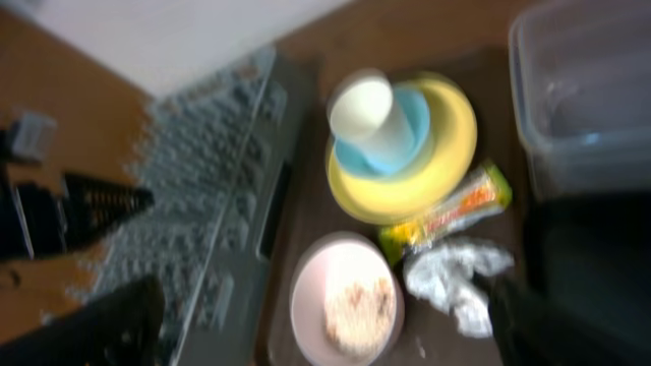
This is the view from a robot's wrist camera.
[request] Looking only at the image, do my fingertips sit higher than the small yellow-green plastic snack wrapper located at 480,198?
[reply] no
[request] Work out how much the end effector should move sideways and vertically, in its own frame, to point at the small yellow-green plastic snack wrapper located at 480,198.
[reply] right by 146 millimetres and down by 71 millimetres
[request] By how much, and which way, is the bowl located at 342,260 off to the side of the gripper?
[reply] right by 20 millimetres
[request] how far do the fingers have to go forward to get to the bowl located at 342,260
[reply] about 214 millimetres
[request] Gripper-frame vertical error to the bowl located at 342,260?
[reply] down by 152 millimetres
